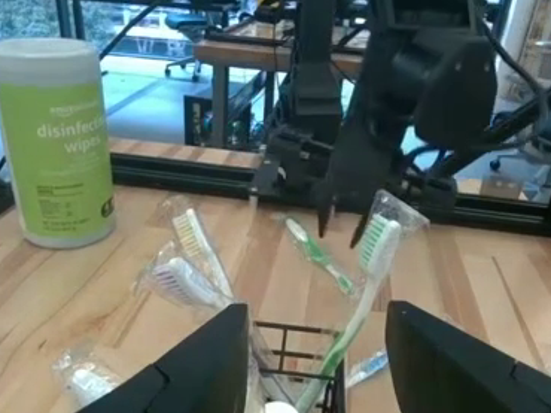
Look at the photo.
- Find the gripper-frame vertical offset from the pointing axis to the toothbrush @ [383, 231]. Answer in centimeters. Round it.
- Move the gripper 2 centimeters down.
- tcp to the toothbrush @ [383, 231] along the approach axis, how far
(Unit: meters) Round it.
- 0.12 meters or so.
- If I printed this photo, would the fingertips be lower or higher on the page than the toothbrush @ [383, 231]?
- The fingertips are lower in the photo.
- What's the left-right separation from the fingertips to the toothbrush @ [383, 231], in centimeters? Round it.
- About 4 centimeters right.
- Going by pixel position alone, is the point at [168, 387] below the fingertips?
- Yes.
